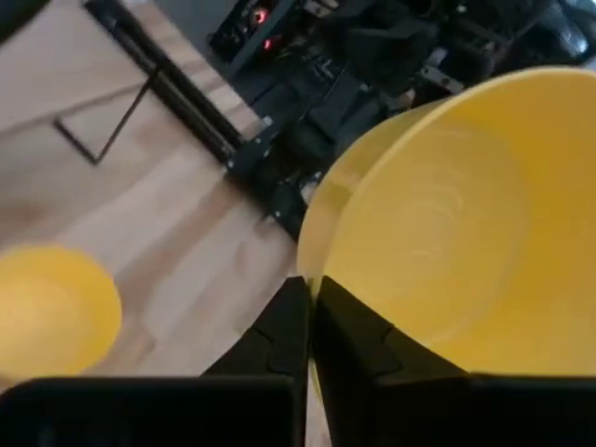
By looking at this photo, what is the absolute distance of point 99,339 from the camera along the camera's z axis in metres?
0.351

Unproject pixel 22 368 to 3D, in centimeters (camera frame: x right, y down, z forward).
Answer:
(-23.0, 12.1, 31.9)

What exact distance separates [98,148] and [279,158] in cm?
25.7

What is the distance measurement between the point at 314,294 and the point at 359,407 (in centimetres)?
3.2

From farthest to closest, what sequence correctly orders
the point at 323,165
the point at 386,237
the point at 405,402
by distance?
the point at 323,165
the point at 386,237
the point at 405,402

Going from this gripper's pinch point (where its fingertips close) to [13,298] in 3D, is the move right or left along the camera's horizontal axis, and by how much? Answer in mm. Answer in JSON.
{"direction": "left", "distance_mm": 256}

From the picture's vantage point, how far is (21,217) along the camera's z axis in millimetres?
382

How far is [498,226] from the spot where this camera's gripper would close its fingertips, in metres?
0.090

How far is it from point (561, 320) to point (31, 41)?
0.630m

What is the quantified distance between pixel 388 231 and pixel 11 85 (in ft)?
1.655

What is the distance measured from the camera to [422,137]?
137 mm

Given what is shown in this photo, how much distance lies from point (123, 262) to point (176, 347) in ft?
0.361

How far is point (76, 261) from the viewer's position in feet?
1.168

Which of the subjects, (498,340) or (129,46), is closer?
(498,340)

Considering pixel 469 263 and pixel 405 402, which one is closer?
pixel 405 402

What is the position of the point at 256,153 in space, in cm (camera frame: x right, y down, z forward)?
(-6.9, -11.5, 65.8)

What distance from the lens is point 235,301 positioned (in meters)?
0.516

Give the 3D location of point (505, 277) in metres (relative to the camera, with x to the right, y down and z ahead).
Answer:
(0.082, 0.021, 0.162)

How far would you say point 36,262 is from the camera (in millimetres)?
342

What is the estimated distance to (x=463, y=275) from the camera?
0.533 ft

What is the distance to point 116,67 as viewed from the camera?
585 millimetres

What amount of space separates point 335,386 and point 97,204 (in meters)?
0.443

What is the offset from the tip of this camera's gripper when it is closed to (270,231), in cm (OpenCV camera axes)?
(-4.9, -0.7, 52.5)

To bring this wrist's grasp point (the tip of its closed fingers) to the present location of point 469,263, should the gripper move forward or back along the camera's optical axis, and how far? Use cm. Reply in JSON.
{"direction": "forward", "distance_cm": 5.2}

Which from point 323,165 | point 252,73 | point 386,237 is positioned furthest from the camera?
point 252,73

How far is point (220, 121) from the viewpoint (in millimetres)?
663

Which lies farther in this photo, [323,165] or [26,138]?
[323,165]
